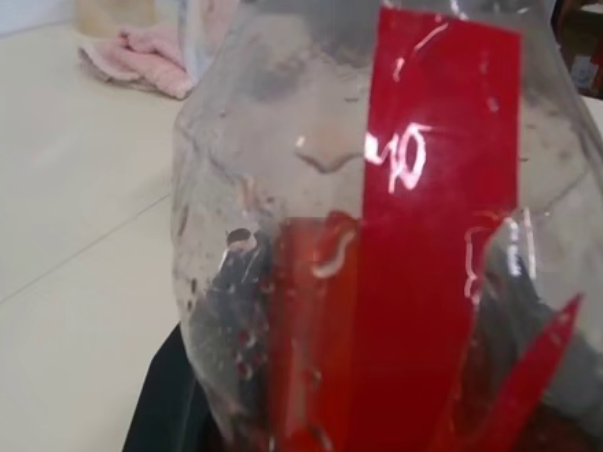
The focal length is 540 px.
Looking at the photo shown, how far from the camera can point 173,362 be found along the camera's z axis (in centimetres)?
7.2

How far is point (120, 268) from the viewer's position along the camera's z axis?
0.313 metres

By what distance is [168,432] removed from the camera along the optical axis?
63mm

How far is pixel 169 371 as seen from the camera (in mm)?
71

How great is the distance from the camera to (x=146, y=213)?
0.356 metres

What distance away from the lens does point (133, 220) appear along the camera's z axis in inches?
13.78
